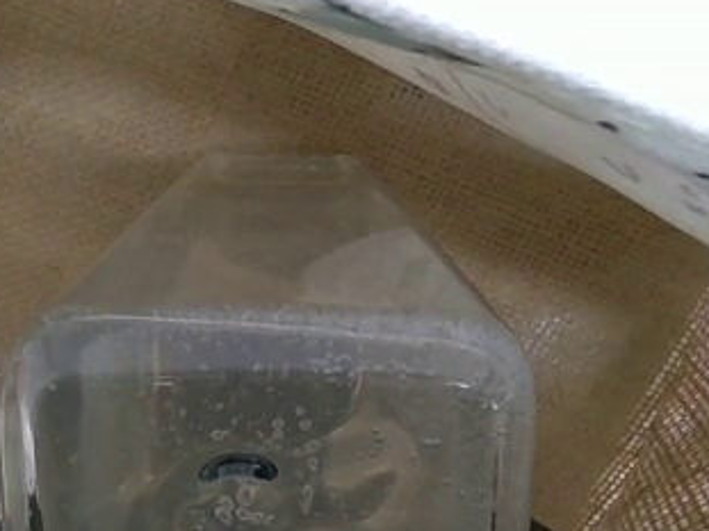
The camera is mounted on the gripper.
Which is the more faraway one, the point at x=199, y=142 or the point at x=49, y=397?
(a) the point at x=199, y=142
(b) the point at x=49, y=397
(a) the point at x=199, y=142
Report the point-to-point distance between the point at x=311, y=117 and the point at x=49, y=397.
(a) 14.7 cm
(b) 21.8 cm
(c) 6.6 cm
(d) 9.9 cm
(a) 14.7 cm
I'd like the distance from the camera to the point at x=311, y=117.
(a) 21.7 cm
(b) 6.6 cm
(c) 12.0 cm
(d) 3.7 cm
(a) 21.7 cm
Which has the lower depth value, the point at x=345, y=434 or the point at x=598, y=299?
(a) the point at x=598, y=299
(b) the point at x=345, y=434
(b) the point at x=345, y=434
